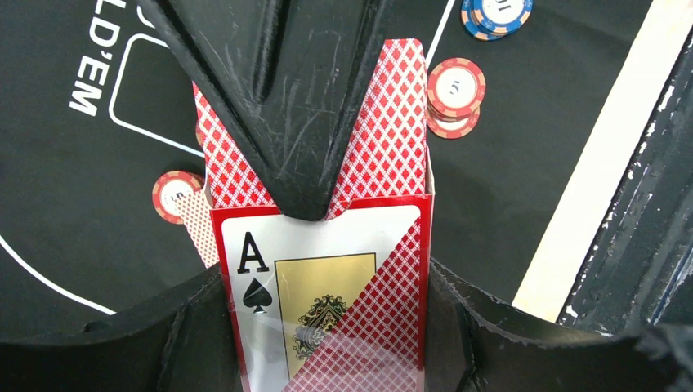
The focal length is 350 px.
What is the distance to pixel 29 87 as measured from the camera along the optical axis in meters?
0.274

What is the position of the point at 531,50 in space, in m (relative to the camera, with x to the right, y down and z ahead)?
(0.129, -0.107, 0.250)

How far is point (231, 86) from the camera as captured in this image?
81 mm

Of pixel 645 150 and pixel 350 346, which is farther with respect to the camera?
pixel 645 150

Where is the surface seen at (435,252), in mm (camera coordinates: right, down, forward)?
(64, 41, 269)

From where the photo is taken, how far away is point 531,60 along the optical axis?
0.251 metres

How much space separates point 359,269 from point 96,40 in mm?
292

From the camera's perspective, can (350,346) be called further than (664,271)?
No

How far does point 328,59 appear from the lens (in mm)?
81

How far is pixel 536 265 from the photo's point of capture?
0.266 meters

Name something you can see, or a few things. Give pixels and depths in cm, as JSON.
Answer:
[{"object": "red chip", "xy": [176, 196], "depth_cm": 25.9}]

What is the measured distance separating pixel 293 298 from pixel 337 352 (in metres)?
0.025

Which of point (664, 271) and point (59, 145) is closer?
point (664, 271)

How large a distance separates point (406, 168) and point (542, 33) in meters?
0.219

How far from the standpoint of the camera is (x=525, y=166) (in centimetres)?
25.9

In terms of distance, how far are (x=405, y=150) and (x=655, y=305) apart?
28.1 centimetres

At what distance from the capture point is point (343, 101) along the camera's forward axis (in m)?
0.084

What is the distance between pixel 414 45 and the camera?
0.096m
